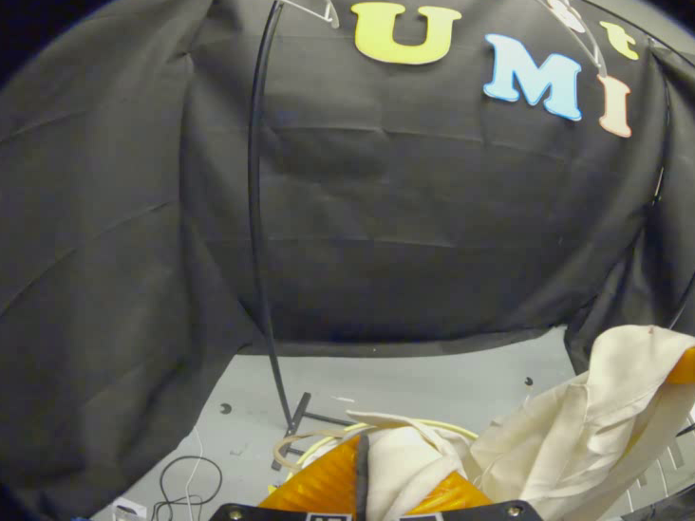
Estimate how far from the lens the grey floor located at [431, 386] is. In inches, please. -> ~42.1 in
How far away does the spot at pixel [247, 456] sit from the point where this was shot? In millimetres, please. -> ~851 mm
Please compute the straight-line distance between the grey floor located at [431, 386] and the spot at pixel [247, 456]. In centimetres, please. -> ~79.0 cm
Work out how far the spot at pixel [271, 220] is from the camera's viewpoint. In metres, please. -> ~0.913 m
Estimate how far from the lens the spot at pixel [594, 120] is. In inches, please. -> ~27.9 in
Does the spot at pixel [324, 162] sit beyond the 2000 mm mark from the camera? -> No
